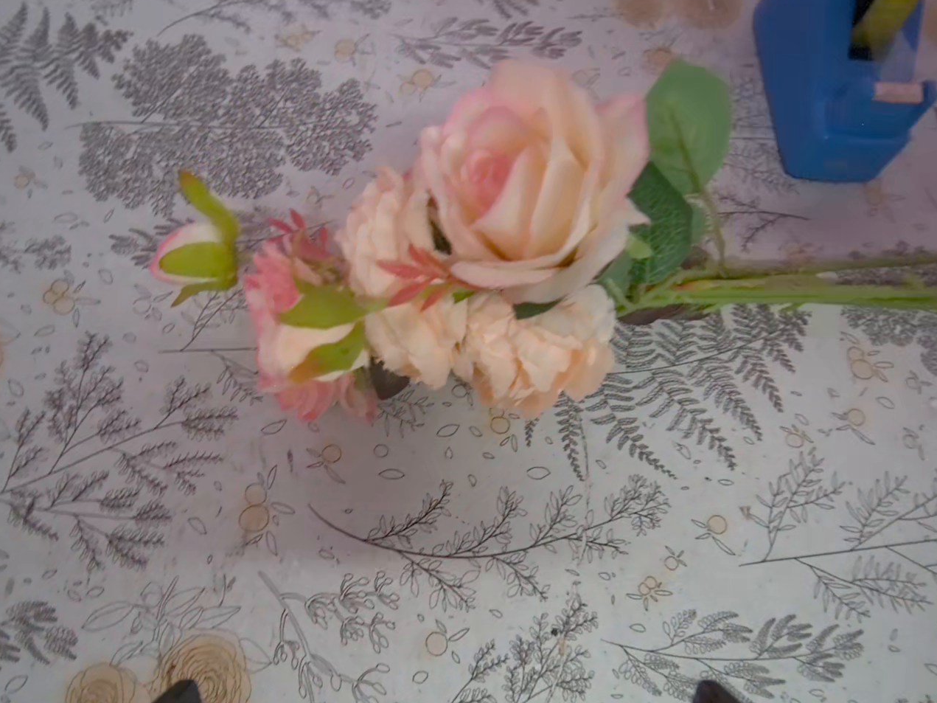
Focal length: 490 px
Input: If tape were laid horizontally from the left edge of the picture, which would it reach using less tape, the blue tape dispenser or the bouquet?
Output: the bouquet
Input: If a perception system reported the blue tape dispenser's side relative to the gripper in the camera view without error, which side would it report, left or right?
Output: right
